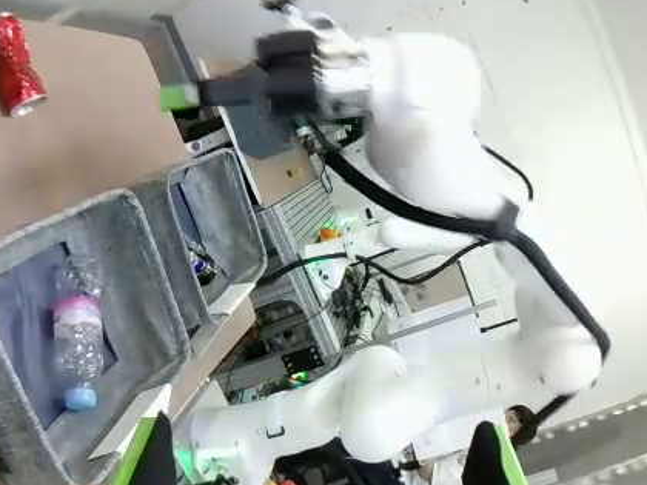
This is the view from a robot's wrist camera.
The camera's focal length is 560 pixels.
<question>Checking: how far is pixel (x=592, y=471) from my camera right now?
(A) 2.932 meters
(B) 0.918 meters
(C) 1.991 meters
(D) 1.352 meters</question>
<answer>(A)</answer>
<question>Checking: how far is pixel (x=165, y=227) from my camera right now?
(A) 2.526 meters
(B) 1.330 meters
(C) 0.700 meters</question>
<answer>(C)</answer>
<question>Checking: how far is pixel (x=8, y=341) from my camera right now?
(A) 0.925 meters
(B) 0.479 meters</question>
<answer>(B)</answer>
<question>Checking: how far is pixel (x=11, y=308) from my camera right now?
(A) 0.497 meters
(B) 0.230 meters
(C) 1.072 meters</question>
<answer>(A)</answer>
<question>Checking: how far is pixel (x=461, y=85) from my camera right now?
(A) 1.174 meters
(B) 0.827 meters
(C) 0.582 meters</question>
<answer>(C)</answer>
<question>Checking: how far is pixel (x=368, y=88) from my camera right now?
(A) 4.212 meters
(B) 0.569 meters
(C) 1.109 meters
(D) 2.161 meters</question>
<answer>(B)</answer>
